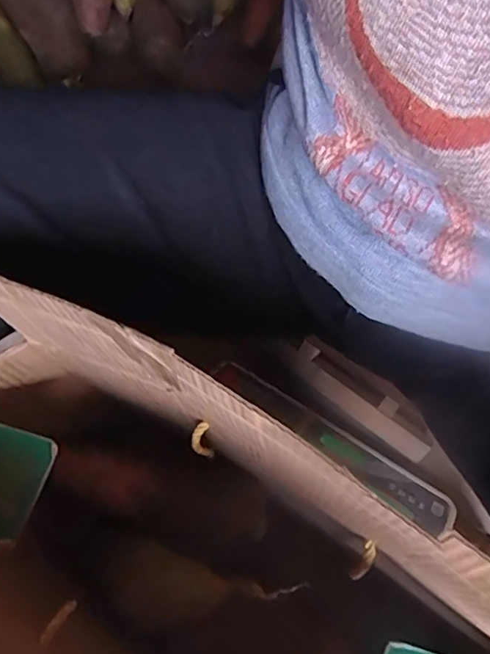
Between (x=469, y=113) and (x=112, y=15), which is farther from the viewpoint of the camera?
(x=112, y=15)

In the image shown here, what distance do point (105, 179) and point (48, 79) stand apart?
26.74 inches

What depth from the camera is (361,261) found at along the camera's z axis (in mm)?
292

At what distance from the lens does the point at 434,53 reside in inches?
7.77

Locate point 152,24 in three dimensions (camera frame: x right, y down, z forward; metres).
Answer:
(-0.137, -0.458, 0.836)

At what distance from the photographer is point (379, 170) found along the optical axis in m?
0.271

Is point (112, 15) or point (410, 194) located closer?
point (410, 194)

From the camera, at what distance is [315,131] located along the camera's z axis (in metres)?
0.264

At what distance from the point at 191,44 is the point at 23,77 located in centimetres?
27.0

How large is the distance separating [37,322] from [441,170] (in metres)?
0.210

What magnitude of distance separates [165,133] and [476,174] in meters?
0.211

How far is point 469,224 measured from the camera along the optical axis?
26.4 cm

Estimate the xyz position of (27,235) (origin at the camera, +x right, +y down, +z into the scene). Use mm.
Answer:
(-118, -50, 304)

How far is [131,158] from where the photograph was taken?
1.094 ft

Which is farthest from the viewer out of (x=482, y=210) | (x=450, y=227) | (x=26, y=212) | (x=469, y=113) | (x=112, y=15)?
(x=112, y=15)

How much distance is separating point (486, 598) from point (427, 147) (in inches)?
7.16

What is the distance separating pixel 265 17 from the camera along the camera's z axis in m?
0.839

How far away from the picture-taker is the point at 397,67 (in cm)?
20.8

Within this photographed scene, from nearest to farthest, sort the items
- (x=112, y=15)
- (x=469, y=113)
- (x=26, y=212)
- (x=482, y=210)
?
(x=469, y=113) → (x=482, y=210) → (x=26, y=212) → (x=112, y=15)

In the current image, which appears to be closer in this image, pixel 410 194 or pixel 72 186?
pixel 410 194

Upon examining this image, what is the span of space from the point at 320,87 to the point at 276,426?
0.166 meters

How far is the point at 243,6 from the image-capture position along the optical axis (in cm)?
87.5

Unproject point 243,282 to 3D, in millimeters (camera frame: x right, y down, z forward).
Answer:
(0, -31, 385)
